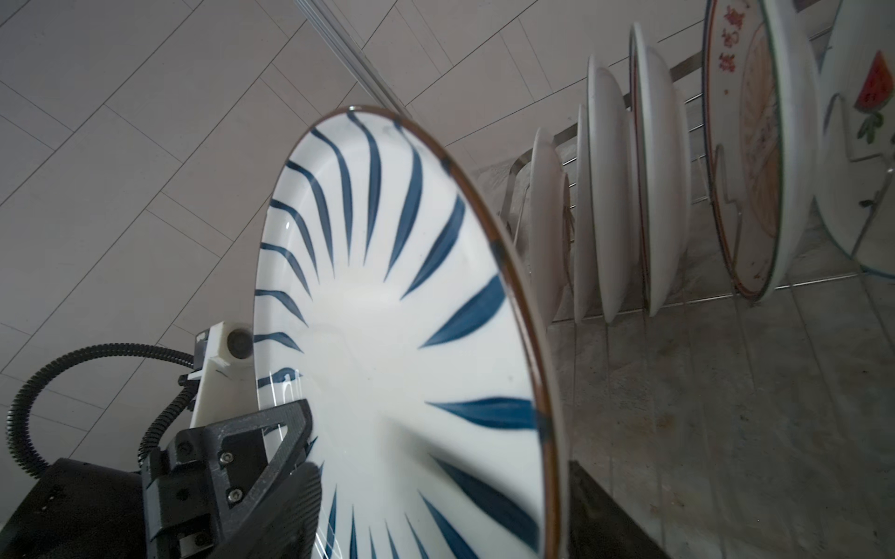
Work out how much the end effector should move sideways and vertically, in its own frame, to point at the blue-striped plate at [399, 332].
left by 0.9 cm, up by 3.1 cm
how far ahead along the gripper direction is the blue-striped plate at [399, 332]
2.8 cm
